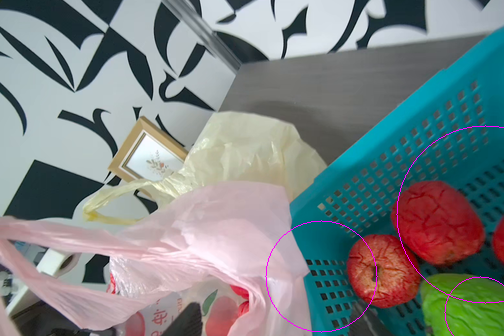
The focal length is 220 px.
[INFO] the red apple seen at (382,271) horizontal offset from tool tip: Right by 9 cm.
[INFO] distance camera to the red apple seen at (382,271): 20 cm.
